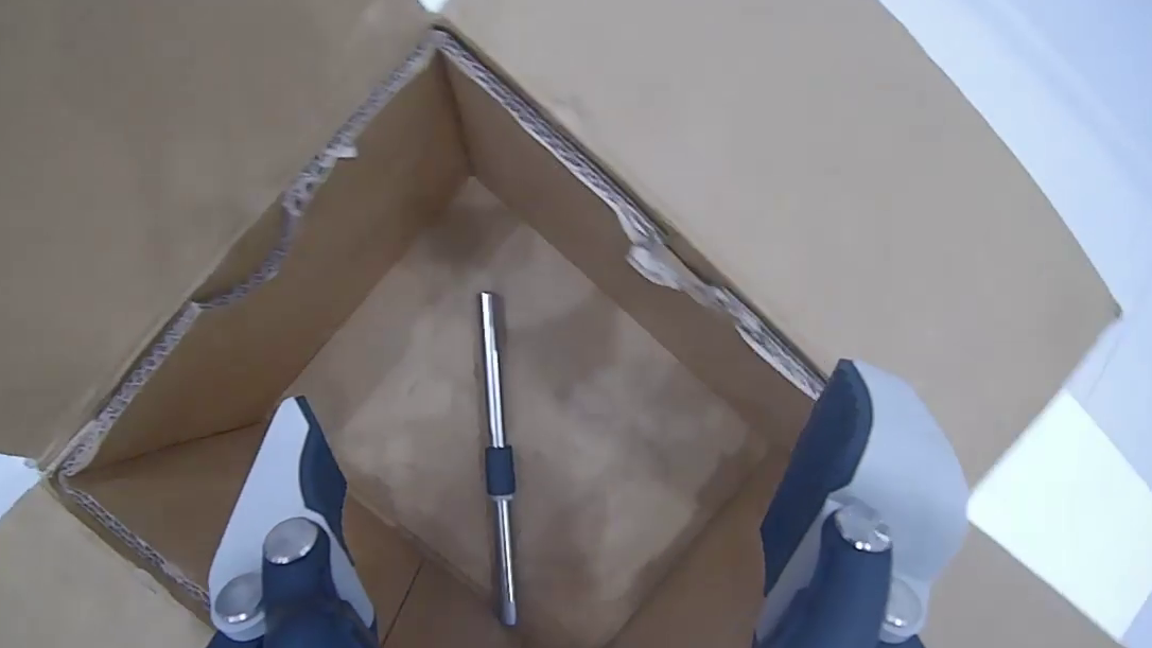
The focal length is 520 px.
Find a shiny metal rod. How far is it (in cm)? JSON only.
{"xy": [492, 312], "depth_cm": 34.0}
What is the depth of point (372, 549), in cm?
30.4
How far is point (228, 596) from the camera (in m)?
0.080
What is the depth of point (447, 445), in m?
0.346
